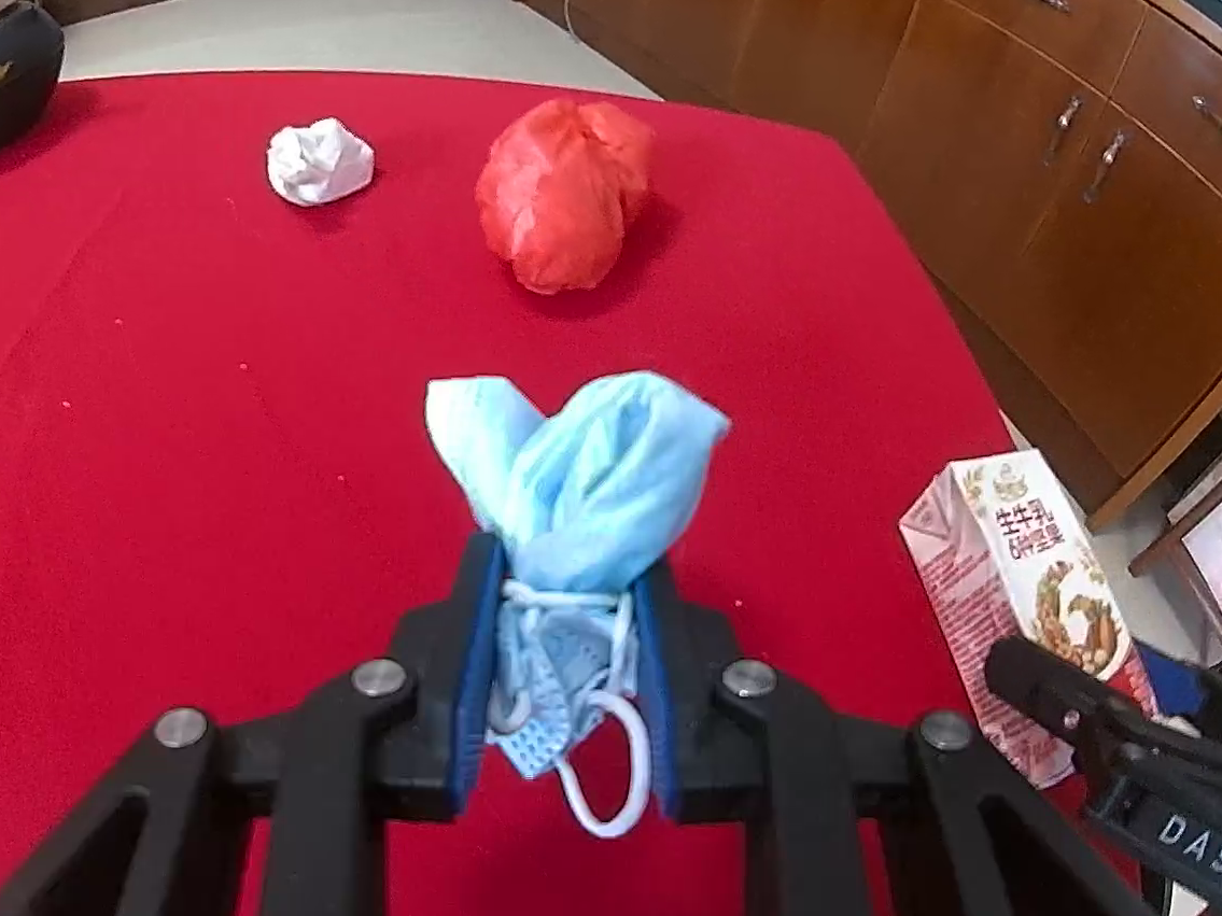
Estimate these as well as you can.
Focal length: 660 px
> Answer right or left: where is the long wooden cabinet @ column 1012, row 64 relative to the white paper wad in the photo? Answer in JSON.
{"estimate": "right"}
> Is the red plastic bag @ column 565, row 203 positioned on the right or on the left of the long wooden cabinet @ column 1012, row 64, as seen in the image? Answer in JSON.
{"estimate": "left"}
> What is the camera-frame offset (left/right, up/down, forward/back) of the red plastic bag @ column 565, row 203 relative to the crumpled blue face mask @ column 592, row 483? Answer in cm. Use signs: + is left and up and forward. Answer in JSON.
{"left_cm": 0.3, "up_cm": 8.2, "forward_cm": 13.1}
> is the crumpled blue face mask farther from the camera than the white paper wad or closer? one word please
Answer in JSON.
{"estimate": "closer"}
